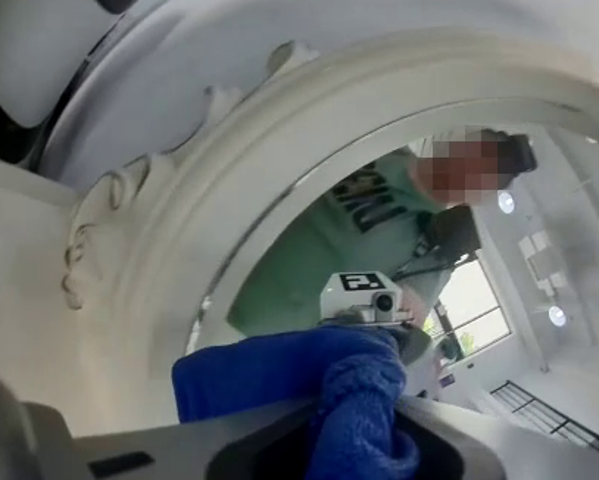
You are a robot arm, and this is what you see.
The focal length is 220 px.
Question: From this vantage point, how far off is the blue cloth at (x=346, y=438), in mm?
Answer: 54 mm.

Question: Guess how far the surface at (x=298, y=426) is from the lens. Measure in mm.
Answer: 68 mm.

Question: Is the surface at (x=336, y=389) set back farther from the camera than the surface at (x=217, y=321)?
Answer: No.

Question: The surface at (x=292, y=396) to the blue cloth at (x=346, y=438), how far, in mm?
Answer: 41 mm.

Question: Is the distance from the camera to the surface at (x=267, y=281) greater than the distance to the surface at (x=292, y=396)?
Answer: Yes.

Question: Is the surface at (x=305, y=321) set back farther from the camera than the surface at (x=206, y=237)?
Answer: Yes.

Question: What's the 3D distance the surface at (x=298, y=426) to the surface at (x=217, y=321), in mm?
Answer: 107 mm.

